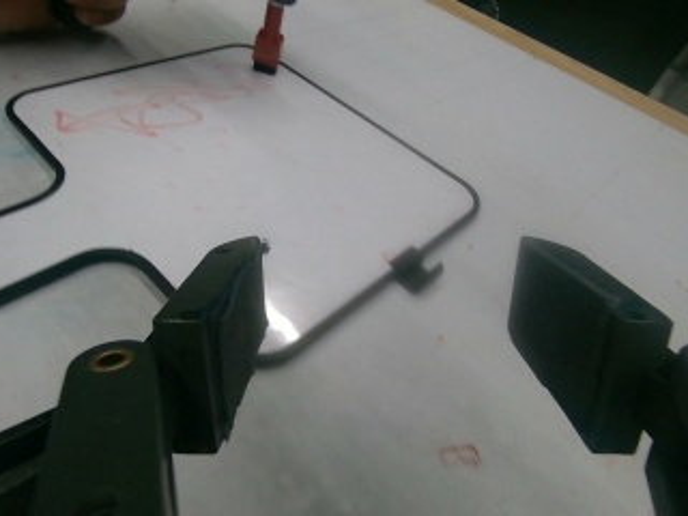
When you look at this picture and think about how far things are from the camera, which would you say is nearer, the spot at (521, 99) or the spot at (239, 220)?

the spot at (239, 220)

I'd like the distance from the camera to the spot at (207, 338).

0.07 meters

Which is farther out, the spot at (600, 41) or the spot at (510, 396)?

the spot at (600, 41)

